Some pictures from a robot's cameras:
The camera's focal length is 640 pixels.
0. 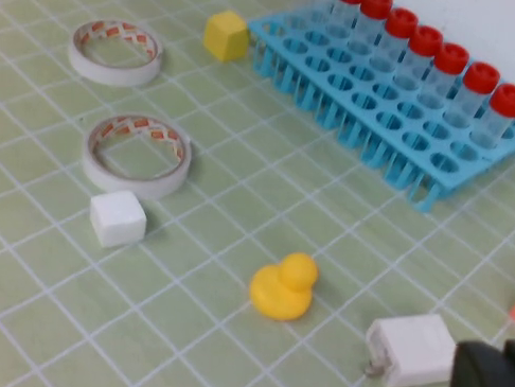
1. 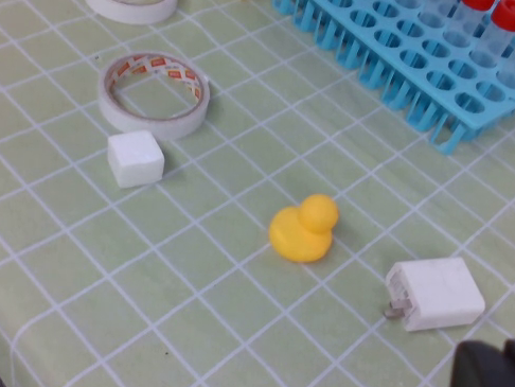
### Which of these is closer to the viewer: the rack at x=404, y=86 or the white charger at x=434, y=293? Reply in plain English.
Depth-wise, of the rack at x=404, y=86 and the white charger at x=434, y=293, the nearer is the white charger.

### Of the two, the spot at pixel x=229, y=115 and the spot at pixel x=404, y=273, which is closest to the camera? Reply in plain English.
Comparing the spot at pixel x=229, y=115 and the spot at pixel x=404, y=273, the smaller distance from the camera belongs to the spot at pixel x=404, y=273.

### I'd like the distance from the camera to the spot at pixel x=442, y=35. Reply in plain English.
Measured from the camera, the spot at pixel x=442, y=35 is 61.5 cm away.

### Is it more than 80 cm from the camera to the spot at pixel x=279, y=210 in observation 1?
No.

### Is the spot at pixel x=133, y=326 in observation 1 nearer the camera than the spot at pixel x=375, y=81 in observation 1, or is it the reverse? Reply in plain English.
In the depth comparison of the spot at pixel x=133, y=326 in observation 1 and the spot at pixel x=375, y=81 in observation 1, the closer one is the spot at pixel x=133, y=326 in observation 1.

